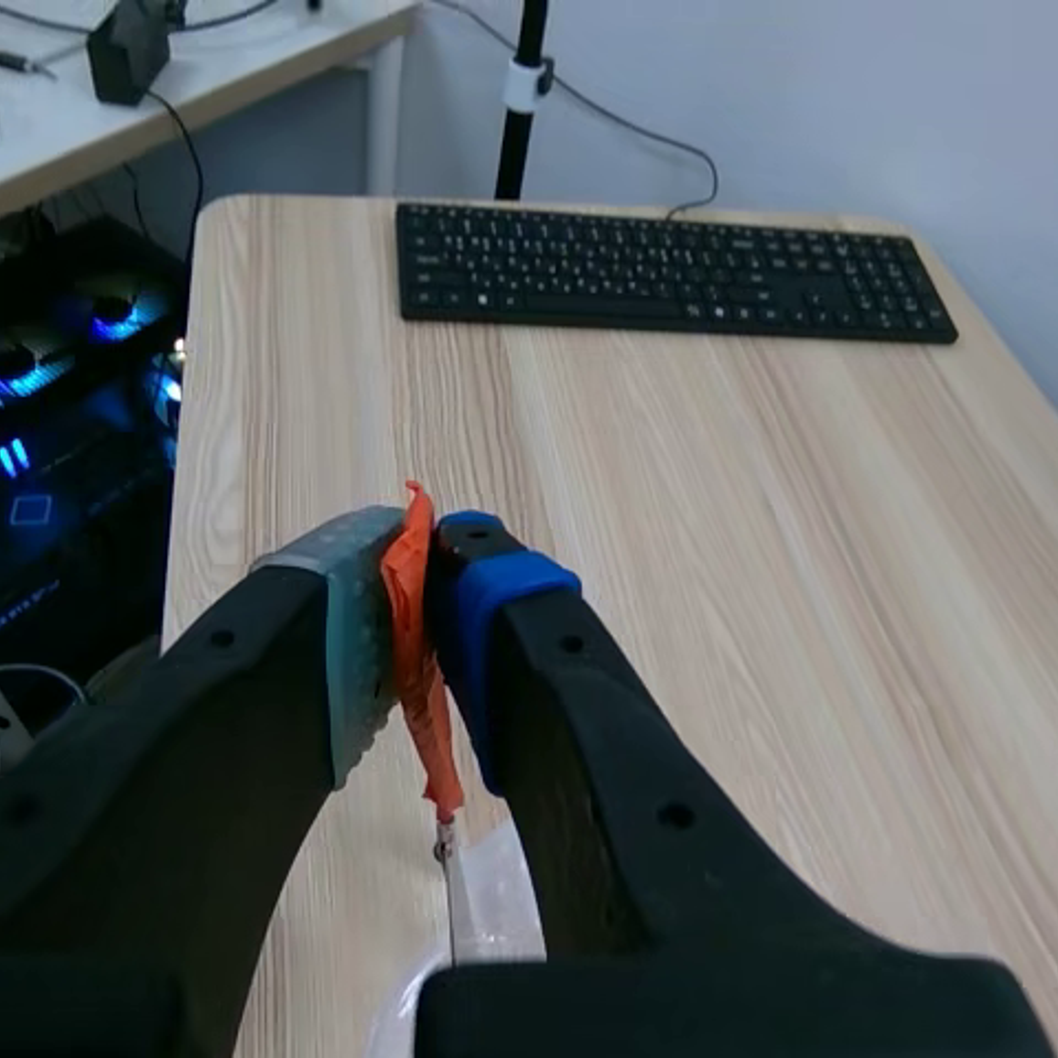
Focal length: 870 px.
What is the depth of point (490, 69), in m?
0.863
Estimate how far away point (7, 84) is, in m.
0.671
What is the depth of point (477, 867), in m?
0.362
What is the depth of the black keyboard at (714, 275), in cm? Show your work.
Physical size ≈ 40.6 cm
Edges: (397, 261), (932, 285)
Apparent size = sqrt((932 - 397)^2 + (285 - 261)^2) = 536 px
Depth = focal length * physical size / apparent size = 870 * 40.6 / 536 = 65.9 cm
